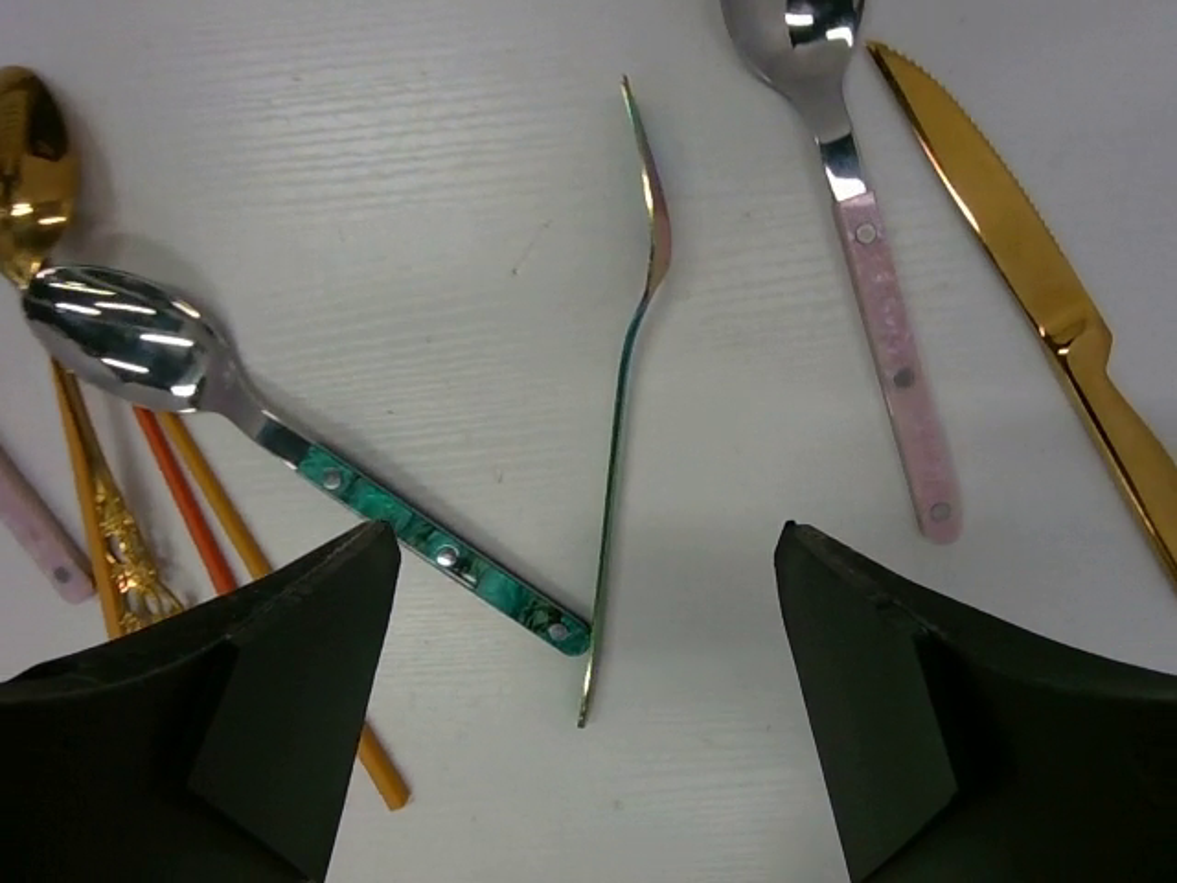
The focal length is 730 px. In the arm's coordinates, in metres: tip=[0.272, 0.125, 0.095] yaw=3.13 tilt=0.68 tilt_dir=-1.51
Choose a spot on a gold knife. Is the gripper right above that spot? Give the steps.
Gold knife: pixel (1049, 293)
Spot straight below the gripper: (604, 450)
Gap right in the picture ≈ 0.137 m
Gap up in the picture ≈ 0.051 m
Picture right, in the arm's axes = (cos(yaw), sin(yaw)) = (cos(3.13), sin(3.13)) = (-1.000, 0.012)
Picture up, in the arm's axes = (-sin(yaw), cos(yaw)) = (-0.012, -1.000)
Move = gap right × picture right + gap up × picture up = 0.137 × (-1.000, 0.012) + 0.051 × (-0.012, -1.000) = (-0.138, -0.049) m
Goal = tip + move = (0.272, 0.125) + (-0.138, -0.049) = (0.134, 0.076) m
Length of the move = √((-0.138)² + (-0.049)²) = 0.146 m
Lined up (within 0.02 m)? 0.146 ≥ 0.02, so no
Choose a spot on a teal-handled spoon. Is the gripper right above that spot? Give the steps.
Teal-handled spoon: pixel (331, 482)
Spot straight below the gripper: (604, 450)
Gap right in the picture ≈ -0.091 m
Gap up in the picture ≈ -0.009 m
Picture right, in the arm's axes = (cos(yaw), sin(yaw)) = (cos(3.13), sin(3.13)) = (-1.000, 0.012)
Picture up, in the arm's axes = (-sin(yaw), cos(yaw)) = (-0.012, -1.000)
Move = gap right × picture right + gap up × picture up = -0.091 × (-1.000, 0.012) + (-0.009) × (-0.012, -1.000) = (0.091, 0.008) m
Goal = tip + move = (0.272, 0.125) + (0.091, 0.008) = (0.363, 0.133) m
Length of the move = √(0.091² + 0.008²) = 0.091 m
Lined up (within 0.02 m)? 0.091 ≥ 0.02, so no
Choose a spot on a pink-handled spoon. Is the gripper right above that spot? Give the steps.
Pink-handled spoon: pixel (879, 304)
Spot straight below the gripper: (604, 450)
Gap right in the picture ≈ 0.085 m
Gap up in the picture ≈ 0.048 m
Picture right, in the arm's axes = (cos(yaw), sin(yaw)) = (cos(3.13), sin(3.13)) = (-1.000, 0.012)
Picture up, in the arm's axes = (-sin(yaw), cos(yaw)) = (-0.012, -1.000)
Move = gap right × picture right + gap up × picture up = 0.085 × (-1.000, 0.012) + 0.048 × (-0.012, -1.000) = (-0.086, -0.047) m
Goal = tip + move = (0.272, 0.125) + (-0.086, -0.047) = (0.186, 0.078) m
Length of the move = √((-0.086)² + (-0.047)²) = 0.098 m
Lined up (within 0.02 m)? 0.098 ≥ 0.02, so no
